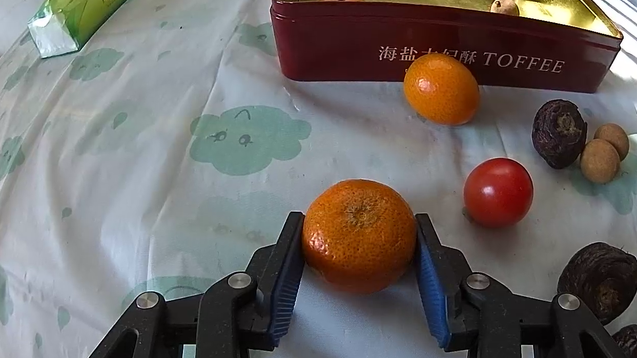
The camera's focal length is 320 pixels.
measured depth of the orange at (x=360, y=225)	9.7 centimetres
the orange at (x=360, y=225)_width	3.8 centimetres
nearer the camera, the red tomato or the dark wrinkled fruit at (x=559, y=128)	the red tomato
